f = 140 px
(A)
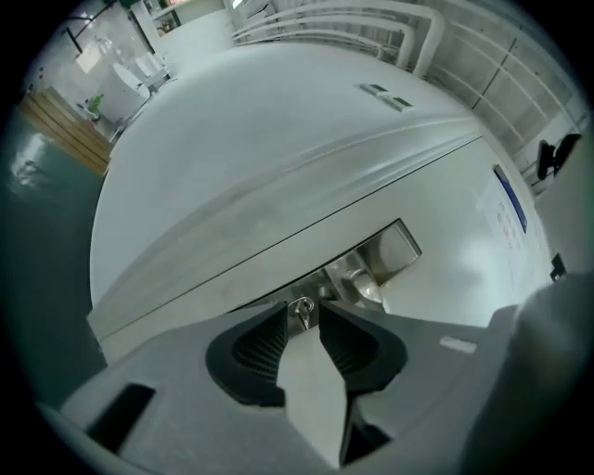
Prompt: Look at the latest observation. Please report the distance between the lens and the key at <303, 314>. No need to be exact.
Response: From where the picture was taken, the key at <303, 314> is about 0.17 m away.

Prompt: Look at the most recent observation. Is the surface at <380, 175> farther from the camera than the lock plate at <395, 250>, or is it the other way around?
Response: Of the surface at <380, 175> and the lock plate at <395, 250>, the one sitting further away is the surface at <380, 175>.

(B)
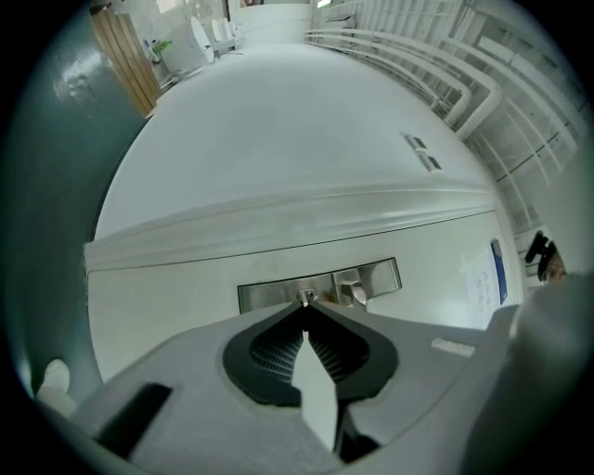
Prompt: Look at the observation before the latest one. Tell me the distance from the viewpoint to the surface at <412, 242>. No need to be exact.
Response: The depth of the surface at <412, 242> is 0.19 m.

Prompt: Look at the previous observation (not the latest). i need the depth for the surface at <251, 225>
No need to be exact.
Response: The surface at <251, 225> lies at roughly 0.20 m from the camera.

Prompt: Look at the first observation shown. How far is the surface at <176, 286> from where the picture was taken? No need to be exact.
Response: The z-distance from the camera to the surface at <176, 286> is 0.19 m.

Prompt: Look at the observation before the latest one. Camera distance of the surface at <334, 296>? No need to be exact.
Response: Looking through the camera, the surface at <334, 296> is about 0.17 m away.

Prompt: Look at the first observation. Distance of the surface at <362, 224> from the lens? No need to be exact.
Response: The depth of the surface at <362, 224> is 0.20 m.

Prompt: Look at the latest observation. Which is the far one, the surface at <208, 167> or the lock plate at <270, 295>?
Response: Looking at the surface at <208, 167> and the lock plate at <270, 295>, the one further back is the surface at <208, 167>.

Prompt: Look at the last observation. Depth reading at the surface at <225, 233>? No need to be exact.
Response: From where the picture was taken, the surface at <225, 233> is about 0.25 m away.

